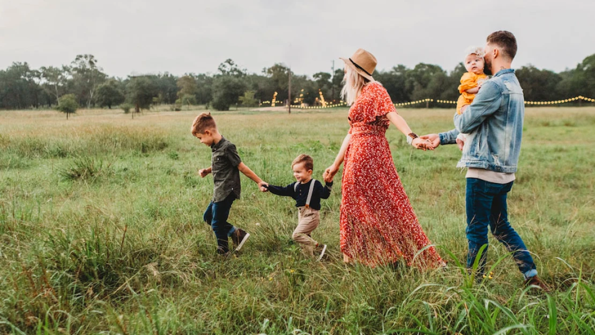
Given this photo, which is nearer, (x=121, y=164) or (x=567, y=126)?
(x=121, y=164)

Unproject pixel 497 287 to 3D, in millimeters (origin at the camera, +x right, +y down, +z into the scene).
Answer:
(1600, 958, 3078)

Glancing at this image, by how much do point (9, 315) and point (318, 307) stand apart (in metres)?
2.05

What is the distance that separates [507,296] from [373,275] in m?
1.10

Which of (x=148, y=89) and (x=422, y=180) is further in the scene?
(x=148, y=89)

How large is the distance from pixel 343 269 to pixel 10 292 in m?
2.40

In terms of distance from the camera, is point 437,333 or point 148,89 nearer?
point 437,333

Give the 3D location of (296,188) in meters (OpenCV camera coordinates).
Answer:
(-0.01, 0.21, 3.88)

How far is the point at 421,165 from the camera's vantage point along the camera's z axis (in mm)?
9562

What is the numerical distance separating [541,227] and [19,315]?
15.6 feet

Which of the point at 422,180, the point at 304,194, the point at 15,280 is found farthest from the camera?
the point at 422,180

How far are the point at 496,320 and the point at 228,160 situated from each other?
263 centimetres

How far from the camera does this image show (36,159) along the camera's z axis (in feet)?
29.0

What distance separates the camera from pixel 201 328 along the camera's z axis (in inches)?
100

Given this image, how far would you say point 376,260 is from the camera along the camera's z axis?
3322 millimetres

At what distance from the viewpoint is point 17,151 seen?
29.9 ft

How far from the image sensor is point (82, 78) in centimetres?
2447

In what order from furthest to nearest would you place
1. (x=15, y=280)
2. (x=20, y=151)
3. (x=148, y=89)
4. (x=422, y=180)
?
(x=148, y=89) > (x=20, y=151) > (x=422, y=180) > (x=15, y=280)

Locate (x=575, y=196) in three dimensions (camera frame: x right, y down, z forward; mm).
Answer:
(4901, 514, 6777)

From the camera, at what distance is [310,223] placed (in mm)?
3824

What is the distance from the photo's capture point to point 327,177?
3.72 metres

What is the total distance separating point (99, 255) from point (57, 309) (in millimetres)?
584

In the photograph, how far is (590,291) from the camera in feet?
7.64
